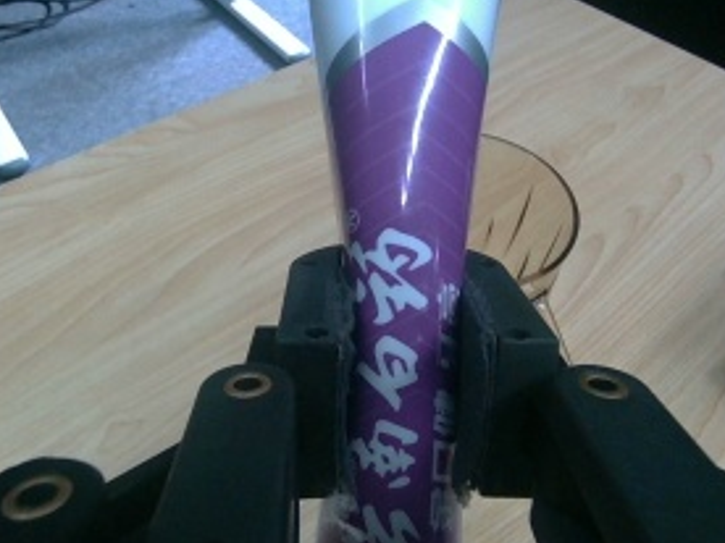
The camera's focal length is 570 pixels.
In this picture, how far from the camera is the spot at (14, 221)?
About 31.9 centimeters
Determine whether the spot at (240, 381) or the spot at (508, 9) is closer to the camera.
The spot at (240, 381)
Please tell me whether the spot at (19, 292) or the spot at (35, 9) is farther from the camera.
The spot at (35, 9)
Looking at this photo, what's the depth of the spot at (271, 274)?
About 30.4 centimeters
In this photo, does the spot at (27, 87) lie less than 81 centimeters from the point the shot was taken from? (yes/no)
No
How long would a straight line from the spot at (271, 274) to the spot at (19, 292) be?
About 13.1 centimeters
